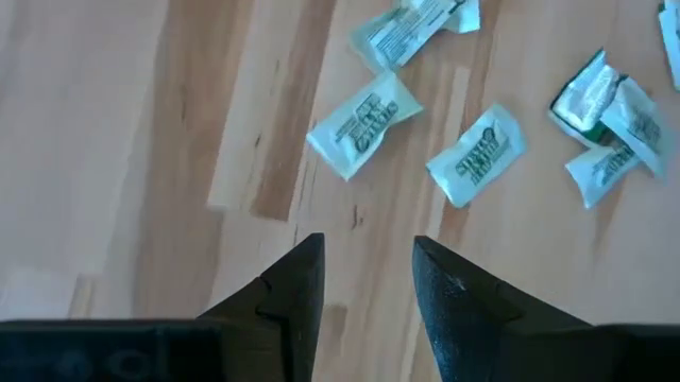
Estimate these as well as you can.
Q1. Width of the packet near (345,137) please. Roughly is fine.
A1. 3 centimeters

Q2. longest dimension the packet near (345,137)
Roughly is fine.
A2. Roughly 6 centimeters at its longest.

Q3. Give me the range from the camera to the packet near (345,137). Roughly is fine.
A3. Looks like 19 centimeters.

